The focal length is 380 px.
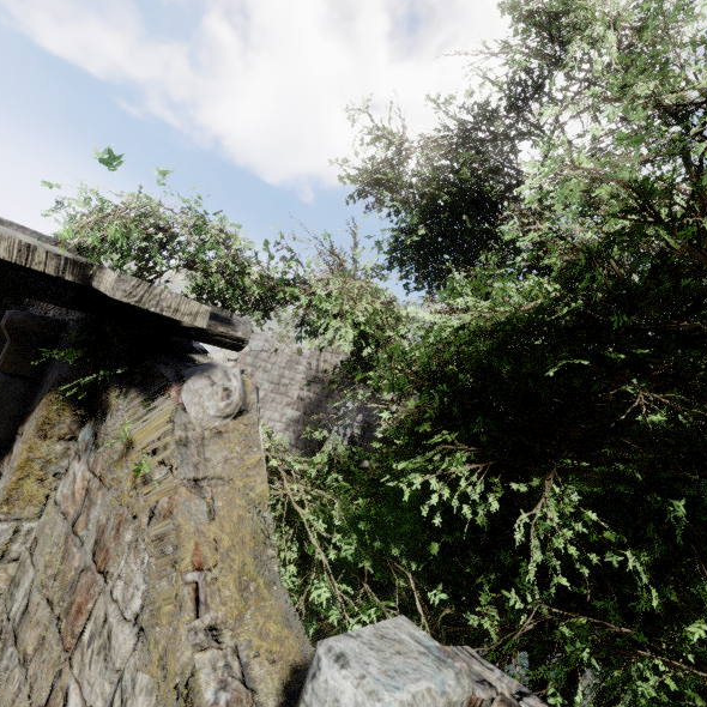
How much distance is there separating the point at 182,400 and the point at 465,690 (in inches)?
93.7

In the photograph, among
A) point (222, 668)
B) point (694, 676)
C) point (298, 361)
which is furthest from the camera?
point (298, 361)

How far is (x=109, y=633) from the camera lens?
236 cm

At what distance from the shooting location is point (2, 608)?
3335mm

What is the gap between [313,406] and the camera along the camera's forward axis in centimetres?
1439

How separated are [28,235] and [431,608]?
5.00 meters

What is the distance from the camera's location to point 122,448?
293 centimetres

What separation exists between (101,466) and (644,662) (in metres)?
4.00

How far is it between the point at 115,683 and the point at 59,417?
2.16 m

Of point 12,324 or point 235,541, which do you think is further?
point 12,324

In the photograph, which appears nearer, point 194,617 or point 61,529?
point 194,617

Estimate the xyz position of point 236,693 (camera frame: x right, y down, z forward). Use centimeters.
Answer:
(-57, 164, 190)

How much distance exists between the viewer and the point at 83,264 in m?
2.57

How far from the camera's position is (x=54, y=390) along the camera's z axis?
3365 mm

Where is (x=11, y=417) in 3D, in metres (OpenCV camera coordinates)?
(-3.16, 0.59, 3.58)

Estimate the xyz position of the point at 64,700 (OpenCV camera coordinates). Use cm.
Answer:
(-175, 209, 238)

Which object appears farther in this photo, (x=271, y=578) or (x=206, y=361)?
(x=206, y=361)

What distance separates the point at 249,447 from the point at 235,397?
0.39m

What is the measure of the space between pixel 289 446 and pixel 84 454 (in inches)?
450

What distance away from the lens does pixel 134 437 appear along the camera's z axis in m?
2.88

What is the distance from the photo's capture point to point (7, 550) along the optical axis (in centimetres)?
342

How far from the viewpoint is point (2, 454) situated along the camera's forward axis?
3555mm

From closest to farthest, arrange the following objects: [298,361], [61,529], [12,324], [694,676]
[694,676], [61,529], [12,324], [298,361]
